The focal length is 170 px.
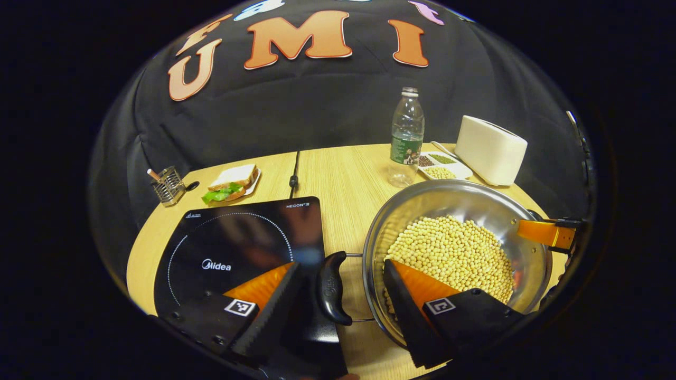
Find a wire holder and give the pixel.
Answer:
(168, 184)

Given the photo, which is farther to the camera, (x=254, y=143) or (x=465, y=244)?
(x=254, y=143)

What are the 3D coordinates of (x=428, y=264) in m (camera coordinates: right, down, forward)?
(0.099, 0.090, 0.151)

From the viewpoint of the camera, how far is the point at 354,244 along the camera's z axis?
0.206m

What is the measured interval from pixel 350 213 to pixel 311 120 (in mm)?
420

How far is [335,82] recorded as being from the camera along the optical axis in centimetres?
43.8

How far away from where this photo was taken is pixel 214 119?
1.473 feet

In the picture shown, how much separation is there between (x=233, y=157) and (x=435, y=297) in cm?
72.2

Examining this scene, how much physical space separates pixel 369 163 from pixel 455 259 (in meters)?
0.307

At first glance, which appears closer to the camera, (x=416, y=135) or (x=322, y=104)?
(x=416, y=135)

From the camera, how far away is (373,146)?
0.501 meters

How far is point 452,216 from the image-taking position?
7.91 inches

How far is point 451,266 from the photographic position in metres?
0.141

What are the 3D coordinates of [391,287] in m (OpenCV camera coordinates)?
(0.041, 0.084, 0.108)

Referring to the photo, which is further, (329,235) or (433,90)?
(433,90)

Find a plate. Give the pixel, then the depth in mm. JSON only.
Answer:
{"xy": [254, 183], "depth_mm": 351}

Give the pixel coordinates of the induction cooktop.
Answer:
(232, 243)

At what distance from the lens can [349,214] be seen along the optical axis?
0.257 m

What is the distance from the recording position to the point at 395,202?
0.173 meters

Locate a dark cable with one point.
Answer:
[292, 179]

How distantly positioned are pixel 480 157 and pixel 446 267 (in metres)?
0.323
